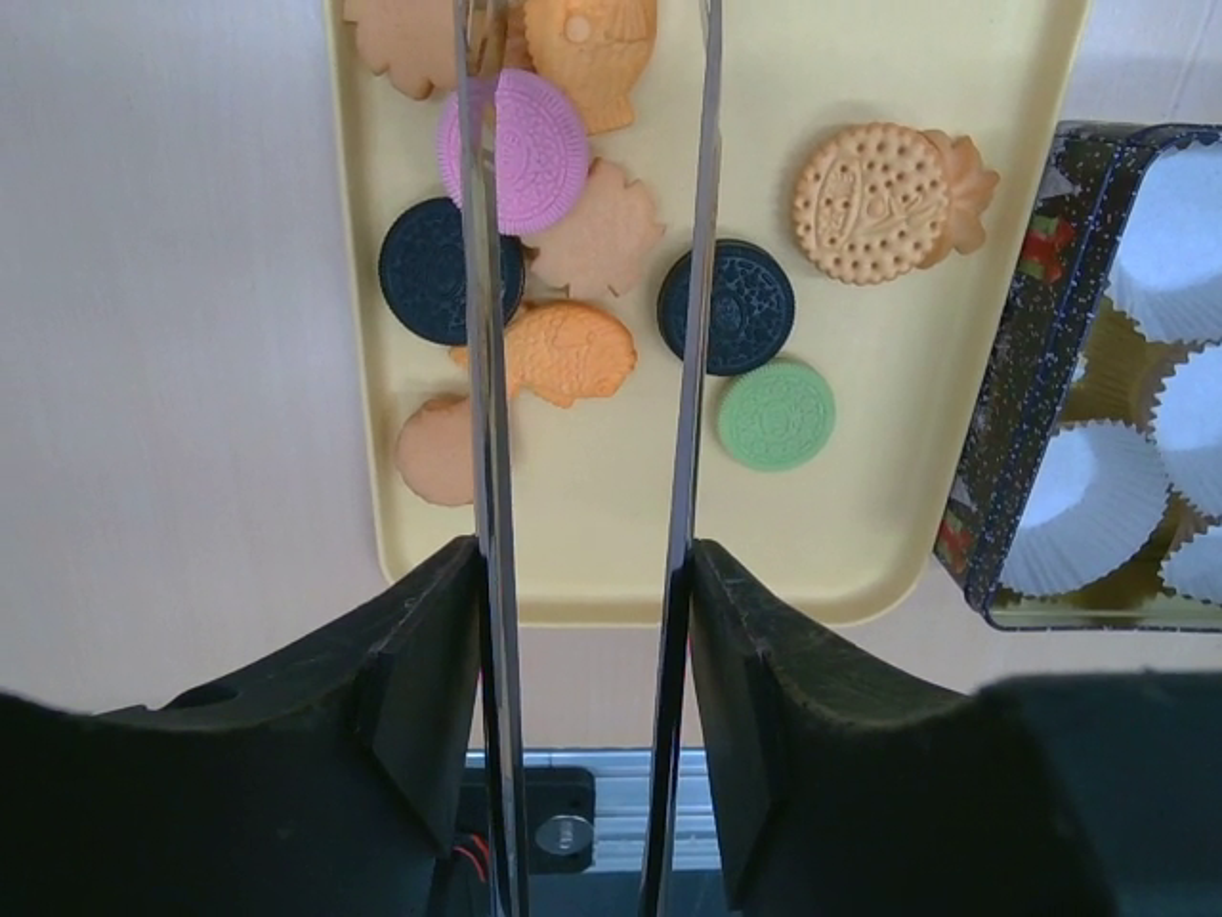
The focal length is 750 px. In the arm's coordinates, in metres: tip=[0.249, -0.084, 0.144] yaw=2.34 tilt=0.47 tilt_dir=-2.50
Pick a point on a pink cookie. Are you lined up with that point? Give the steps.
Pink cookie: pixel (541, 128)
Where the gripper would land: (578, 377)
Gap right in the image ≈ -0.008 m
Gap up in the image ≈ 0.078 m
Image right, in the arm's axes = (cos(yaw), sin(yaw)) = (cos(2.34), sin(2.34)) = (-0.696, 0.718)
Image up, in the arm's axes = (-sin(yaw), cos(yaw)) = (-0.718, -0.696)
Move = gap right × image right + gap up × image up = -0.008 × (-0.696, 0.718) + 0.078 × (-0.718, -0.696) = (-0.050, -0.060) m
Goal = tip + move = (0.249, -0.084) + (-0.050, -0.060) = (0.199, -0.144) m
Length of the move = √((-0.050)² + (-0.060)²) = 0.078 m
Lined up (within 0.02 m)? 0.078 ≥ 0.02, so no
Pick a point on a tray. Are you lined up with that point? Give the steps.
Tray: pixel (837, 530)
Where the gripper would land: (578, 377)
Gap right in the image ≈ 0.104 m
Gap up in the image ≈ -0.075 m
Image right, in the arm's axes = (cos(yaw), sin(yaw)) = (cos(2.34), sin(2.34)) = (-0.696, 0.718)
Image up, in the arm's axes = (-sin(yaw), cos(yaw)) = (-0.718, -0.696)
Move = gap right × image right + gap up × image up = 0.104 × (-0.696, 0.718) + (-0.075) × (-0.718, -0.696) = (-0.019, 0.127) m
Goal = tip + move = (0.249, -0.084) + (-0.019, 0.127) = (0.230, 0.043) m
Length of the move = √((-0.019)² + 0.127²) = 0.128 m
Lined up (within 0.02 m)? 0.128 ≥ 0.02, so no
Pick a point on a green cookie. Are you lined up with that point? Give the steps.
Green cookie: pixel (778, 409)
Where the gripper would land: (578, 377)
Gap right in the image ≈ 0.073 m
Gap up in the image ≈ -0.018 m
Image right, in the arm's axes = (cos(yaw), sin(yaw)) = (cos(2.34), sin(2.34)) = (-0.696, 0.718)
Image up, in the arm's axes = (-sin(yaw), cos(yaw)) = (-0.718, -0.696)
Move = gap right × image right + gap up × image up = 0.073 × (-0.696, 0.718) + (-0.018) × (-0.718, -0.696) = (-0.038, 0.065) m
Goal = tip + move = (0.249, -0.084) + (-0.038, 0.065) = (0.211, -0.019) m
Length of the move = √((-0.038)² + 0.065²) = 0.075 m
Lined up (within 0.02 m)? 0.075 ≥ 0.02, so no
